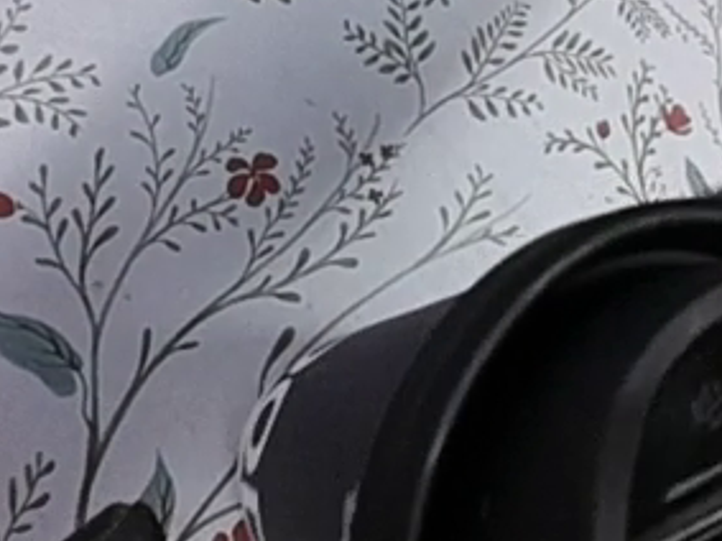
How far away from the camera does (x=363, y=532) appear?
0.087m

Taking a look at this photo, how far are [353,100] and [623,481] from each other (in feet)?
0.543

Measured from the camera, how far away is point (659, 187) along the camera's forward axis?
258 mm

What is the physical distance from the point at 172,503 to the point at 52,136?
87 millimetres

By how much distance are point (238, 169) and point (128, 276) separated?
3.8cm

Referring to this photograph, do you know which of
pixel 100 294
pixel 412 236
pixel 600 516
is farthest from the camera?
pixel 412 236

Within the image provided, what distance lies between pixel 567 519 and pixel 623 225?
0.036m

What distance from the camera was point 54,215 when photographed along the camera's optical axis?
0.191 meters

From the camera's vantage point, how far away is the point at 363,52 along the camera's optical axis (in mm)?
231

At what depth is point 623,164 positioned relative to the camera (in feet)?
0.835

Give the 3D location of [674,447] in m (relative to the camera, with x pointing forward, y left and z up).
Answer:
(0.088, -0.033, -0.020)

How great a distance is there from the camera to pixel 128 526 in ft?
0.322

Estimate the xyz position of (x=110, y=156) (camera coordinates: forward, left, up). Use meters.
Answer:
(0.199, 0.059, 0.025)

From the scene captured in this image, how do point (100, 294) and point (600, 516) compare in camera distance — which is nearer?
point (600, 516)

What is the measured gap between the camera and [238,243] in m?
0.205

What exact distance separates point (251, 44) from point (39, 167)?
0.064m

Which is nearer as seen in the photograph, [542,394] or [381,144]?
[542,394]

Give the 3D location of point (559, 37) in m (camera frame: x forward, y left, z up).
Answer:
(0.258, -0.061, 0.072)

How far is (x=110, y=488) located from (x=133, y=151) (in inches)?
3.03

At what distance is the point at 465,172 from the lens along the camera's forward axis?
9.18 inches

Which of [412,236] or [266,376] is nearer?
[266,376]

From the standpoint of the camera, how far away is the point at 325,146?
220mm

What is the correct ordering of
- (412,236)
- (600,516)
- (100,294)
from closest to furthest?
1. (600,516)
2. (100,294)
3. (412,236)
